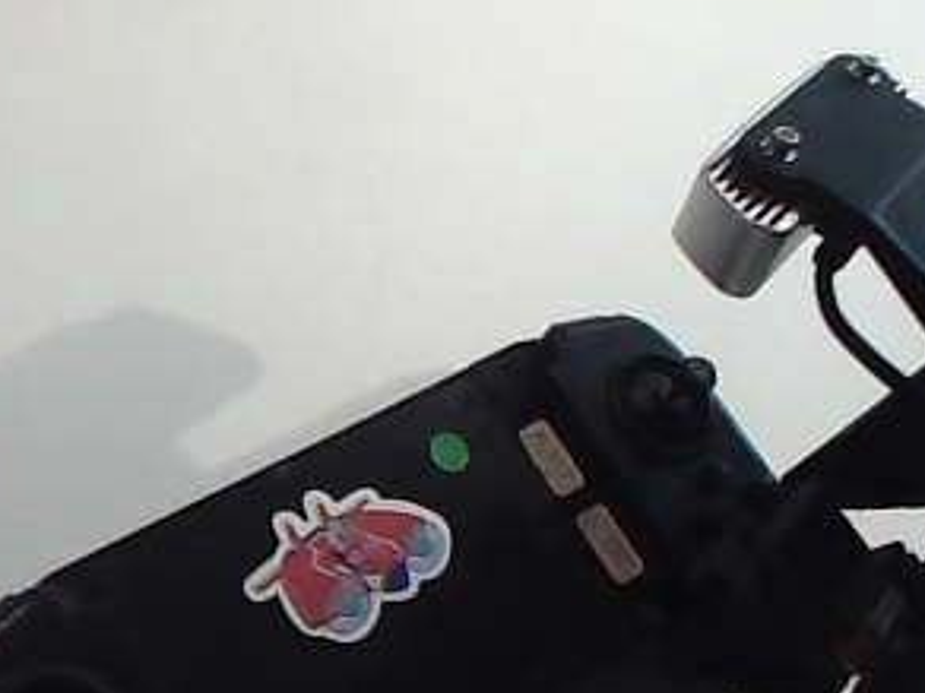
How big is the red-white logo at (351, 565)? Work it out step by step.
True size: about 3.7 cm
Edges: (273, 531), (418, 594)
Size in pixels = sqrt((418 - 273)^2 + (594 - 531)^2) = 158 px
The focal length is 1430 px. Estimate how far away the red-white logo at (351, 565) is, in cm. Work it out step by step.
Distance = focal length * true size / size in pixels = 1430 * 3.7 / 158 = 33.5 cm
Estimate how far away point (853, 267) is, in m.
0.487
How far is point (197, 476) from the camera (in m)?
0.357
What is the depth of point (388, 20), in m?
0.458
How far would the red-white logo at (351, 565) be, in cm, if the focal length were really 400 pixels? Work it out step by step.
Distance = focal length * true size / size in pixels = 400 * 3.7 / 158 = 9.4 cm
